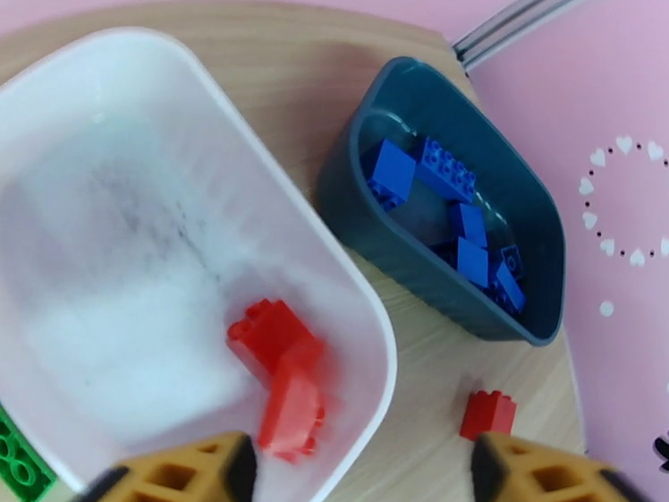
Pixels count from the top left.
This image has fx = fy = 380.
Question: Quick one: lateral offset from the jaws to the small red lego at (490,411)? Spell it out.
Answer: right one hundred four millimetres

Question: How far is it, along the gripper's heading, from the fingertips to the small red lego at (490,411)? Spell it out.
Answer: one hundred thirty-three millimetres

